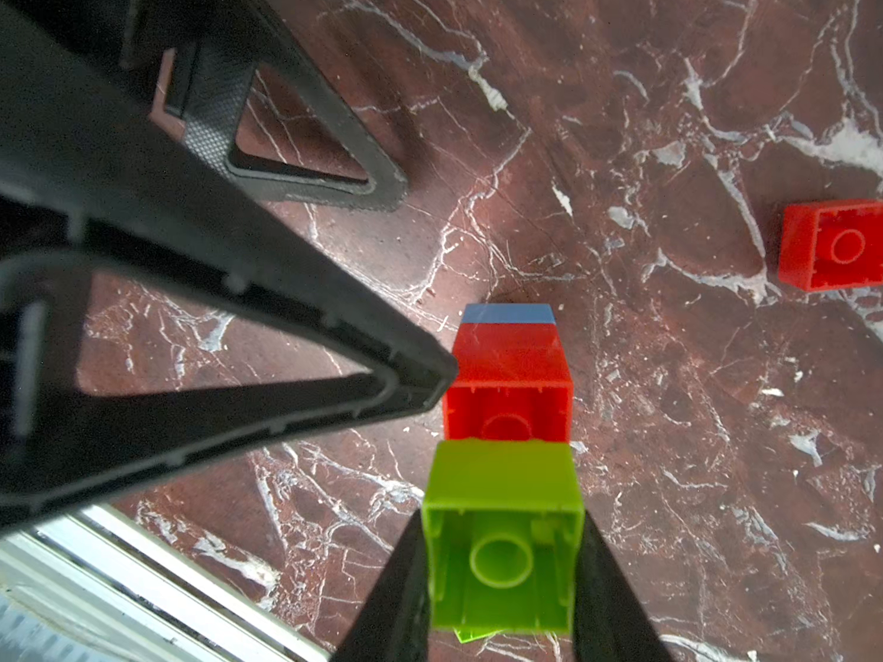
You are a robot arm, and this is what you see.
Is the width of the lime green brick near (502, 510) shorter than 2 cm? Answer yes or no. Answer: No
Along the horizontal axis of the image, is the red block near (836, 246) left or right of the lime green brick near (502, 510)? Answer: Right
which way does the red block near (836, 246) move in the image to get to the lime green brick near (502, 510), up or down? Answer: Down
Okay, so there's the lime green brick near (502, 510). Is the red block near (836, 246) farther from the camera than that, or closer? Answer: Farther
